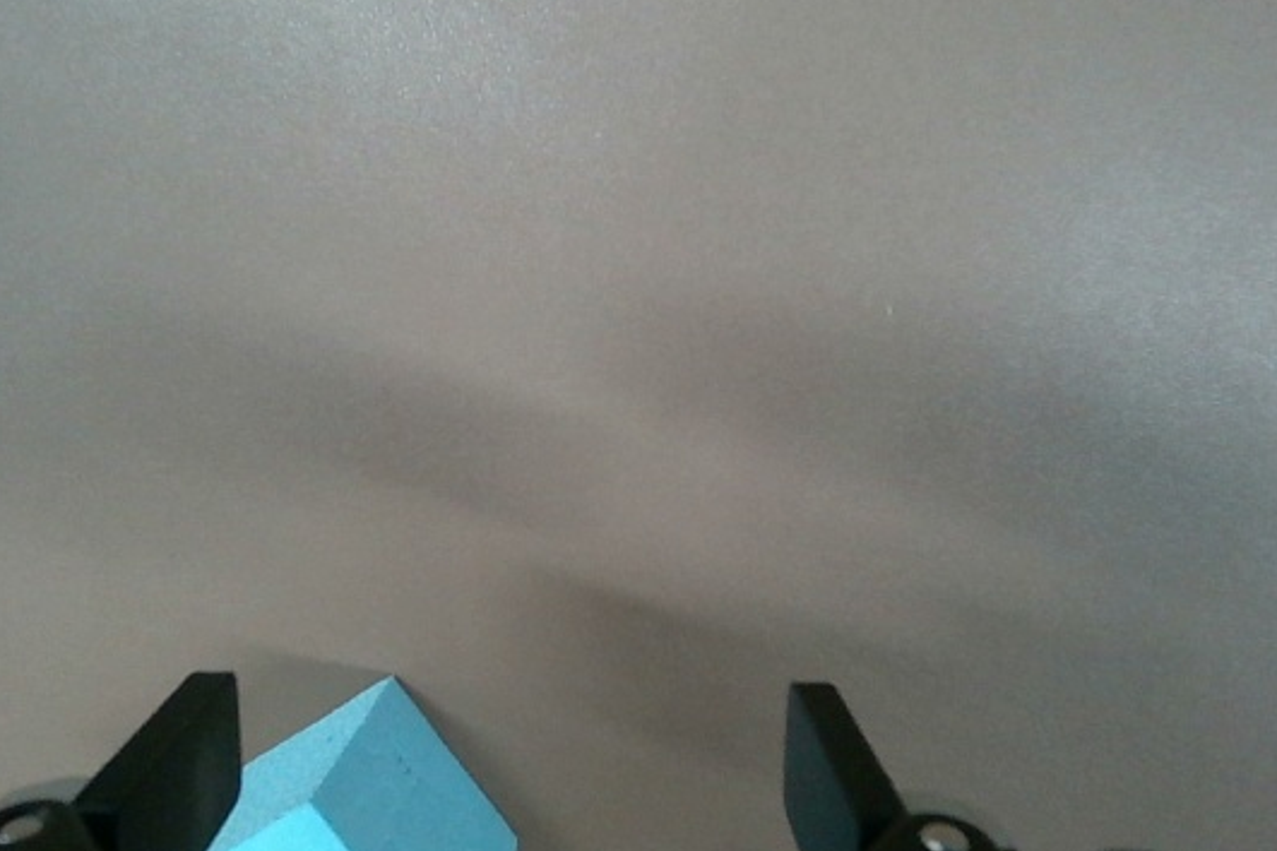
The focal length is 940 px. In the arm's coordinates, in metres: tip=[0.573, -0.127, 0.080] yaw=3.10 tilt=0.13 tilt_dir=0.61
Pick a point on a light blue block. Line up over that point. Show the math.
Light blue block: pixel (342, 830)
Going straight down, the gripper lands at: (567, 557)
Error right in the picture ≈ -0.046 m
Error up in the picture ≈ -0.046 m
Picture right, in the arm's axes = (cos(yaw), sin(yaw)) = (cos(3.10), sin(3.10)) = (-0.999, 0.042)
Picture up, in the arm's axes = (-sin(yaw), cos(yaw)) = (-0.042, -0.999)
Move = error right × picture right + error up × picture up = -0.046 × (-0.999, 0.042) + (-0.046) × (-0.042, -0.999) = (0.048, 0.044) m
Target = tip + move = (0.573, -0.127) + (0.048, 0.044) = (0.621, -0.083) m
Length of the move = √(0.048² + 0.044²) = 0.065 m
Lined up before the move (within 0.02 m)? 0.065 ≥ 0.02, so no
